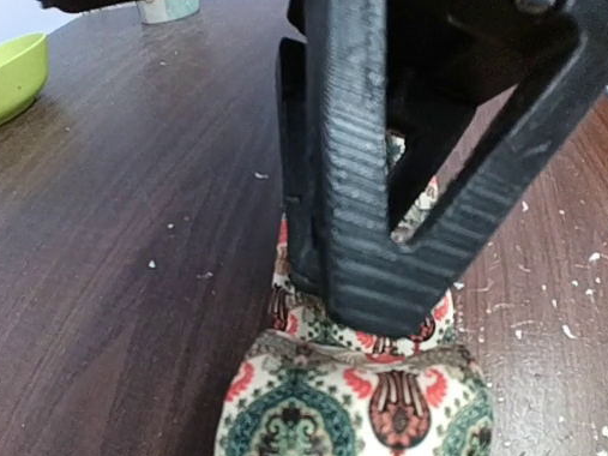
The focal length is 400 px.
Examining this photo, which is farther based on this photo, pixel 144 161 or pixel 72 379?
pixel 144 161

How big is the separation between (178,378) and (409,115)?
0.111m

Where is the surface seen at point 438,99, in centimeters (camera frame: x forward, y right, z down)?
(12.0, 4.2, -4.2)

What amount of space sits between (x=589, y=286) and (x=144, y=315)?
0.576 ft

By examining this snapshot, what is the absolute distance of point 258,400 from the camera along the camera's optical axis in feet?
0.221

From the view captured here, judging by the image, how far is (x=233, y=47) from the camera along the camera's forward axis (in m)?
0.327

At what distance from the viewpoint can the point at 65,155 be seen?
22.2 centimetres

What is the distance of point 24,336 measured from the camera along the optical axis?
13.2 cm

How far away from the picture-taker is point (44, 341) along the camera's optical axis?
13.0 cm

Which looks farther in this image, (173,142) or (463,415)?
(173,142)

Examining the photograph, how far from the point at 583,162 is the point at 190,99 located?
0.253m

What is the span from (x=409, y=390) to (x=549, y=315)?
0.097 meters

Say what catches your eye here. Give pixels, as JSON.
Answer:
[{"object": "tie", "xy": [351, 455]}]

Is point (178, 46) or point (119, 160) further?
point (178, 46)

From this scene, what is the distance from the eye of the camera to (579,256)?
5.78 inches

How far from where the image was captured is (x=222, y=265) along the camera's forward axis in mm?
153

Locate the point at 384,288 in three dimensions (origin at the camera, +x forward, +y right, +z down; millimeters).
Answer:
(60, 12, 9)

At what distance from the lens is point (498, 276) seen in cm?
14.2
